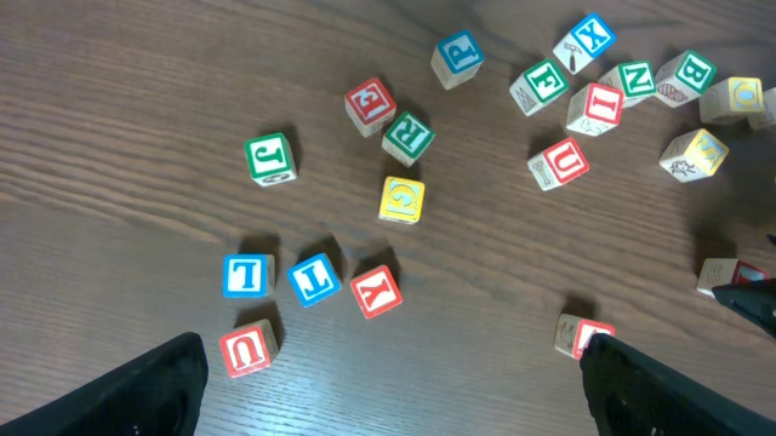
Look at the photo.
Prompt: My hand camera: how far up or down to the cube seen at 540,85 from my aim in cm? Roughly is fine. Leave out the unit. Use signs: + is up.
Response: +3

Prompt: Is the separation between the red-lettered block seen at 376,290 and the tool tip below 9 cm?
Response: no

Prompt: Which way, and how far, should the hand shift sideways to be centered on the cube seen at 540,85 in cm? Roughly is fine. Leave out the unit. Count right as positive.
Response: +12

